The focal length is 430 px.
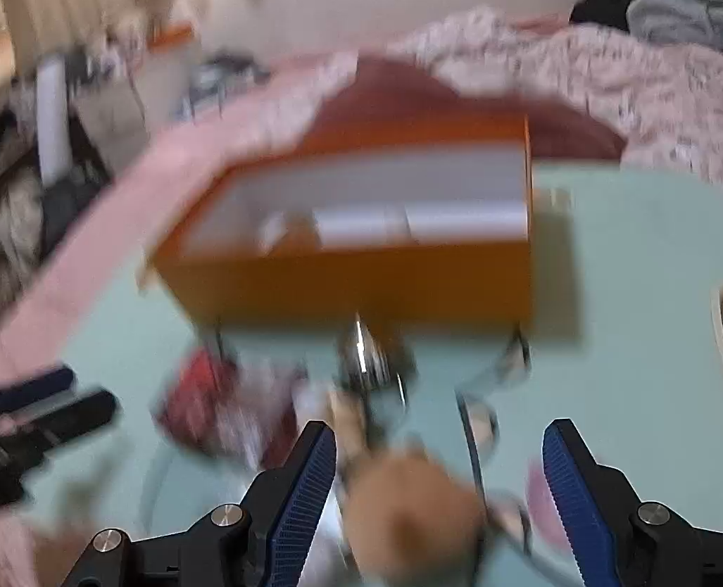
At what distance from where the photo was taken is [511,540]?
0.514 feet

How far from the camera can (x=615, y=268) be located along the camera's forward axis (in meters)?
0.245

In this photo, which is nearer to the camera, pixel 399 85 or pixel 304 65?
pixel 399 85

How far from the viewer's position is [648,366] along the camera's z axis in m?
0.192

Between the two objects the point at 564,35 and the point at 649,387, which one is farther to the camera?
the point at 564,35

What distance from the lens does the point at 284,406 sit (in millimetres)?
213

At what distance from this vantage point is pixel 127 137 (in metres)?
1.417

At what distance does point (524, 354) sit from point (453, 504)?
104 millimetres

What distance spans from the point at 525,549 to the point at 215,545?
0.467 feet

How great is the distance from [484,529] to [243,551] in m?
0.132

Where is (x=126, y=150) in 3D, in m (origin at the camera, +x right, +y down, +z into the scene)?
(-0.943, -0.560, 1.457)

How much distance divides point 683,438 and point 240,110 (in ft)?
4.569

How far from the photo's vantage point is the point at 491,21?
1013 millimetres

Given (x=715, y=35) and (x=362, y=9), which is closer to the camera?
(x=715, y=35)

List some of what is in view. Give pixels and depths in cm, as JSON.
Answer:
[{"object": "bench", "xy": [648, 275], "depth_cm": 23.2}]

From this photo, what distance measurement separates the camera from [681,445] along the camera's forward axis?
0.157 m

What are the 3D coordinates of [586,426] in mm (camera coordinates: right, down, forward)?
(107, 65, 182)

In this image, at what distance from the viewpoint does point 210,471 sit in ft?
0.739
